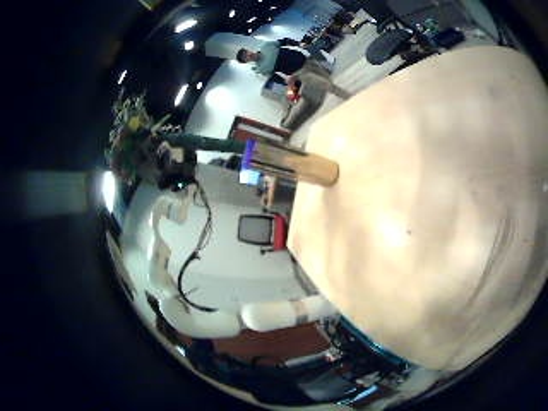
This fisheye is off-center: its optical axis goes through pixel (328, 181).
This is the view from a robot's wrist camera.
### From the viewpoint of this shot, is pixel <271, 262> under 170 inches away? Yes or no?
yes

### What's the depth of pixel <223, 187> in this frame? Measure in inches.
74.2 inches

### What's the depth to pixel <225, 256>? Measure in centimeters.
141.0 centimeters

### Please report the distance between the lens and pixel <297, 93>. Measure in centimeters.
246.0 centimeters

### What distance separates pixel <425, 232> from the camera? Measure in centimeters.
19.1 centimeters

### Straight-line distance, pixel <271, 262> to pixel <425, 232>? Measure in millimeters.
2375 millimeters

